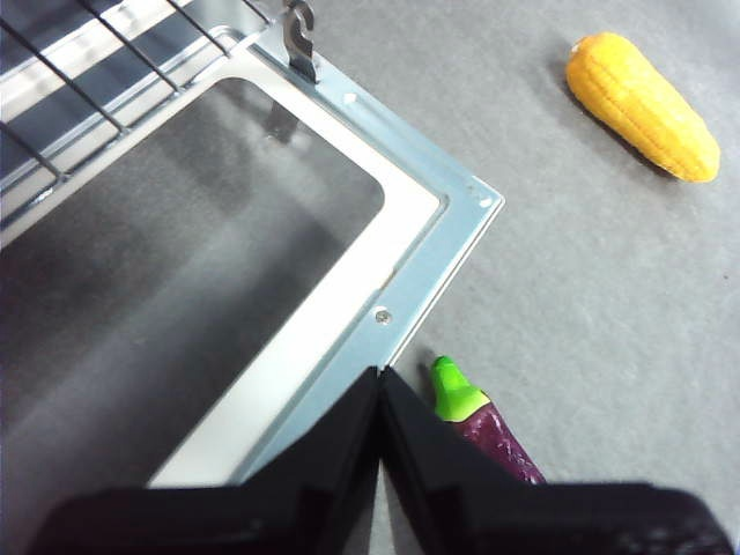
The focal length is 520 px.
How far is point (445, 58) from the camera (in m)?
0.34
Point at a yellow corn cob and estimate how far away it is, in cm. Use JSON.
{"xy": [615, 81], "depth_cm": 35.0}
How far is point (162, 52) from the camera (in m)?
0.23
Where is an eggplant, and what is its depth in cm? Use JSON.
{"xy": [466, 407], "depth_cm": 25.5}
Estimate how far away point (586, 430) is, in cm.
29.9
